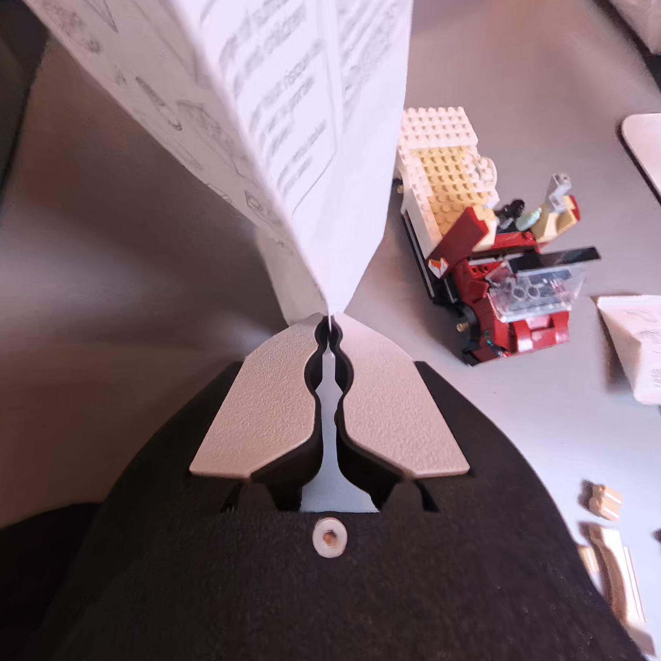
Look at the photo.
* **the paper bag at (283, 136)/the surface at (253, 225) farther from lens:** the surface at (253, 225)
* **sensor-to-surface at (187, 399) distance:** 15cm
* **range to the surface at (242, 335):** 17cm
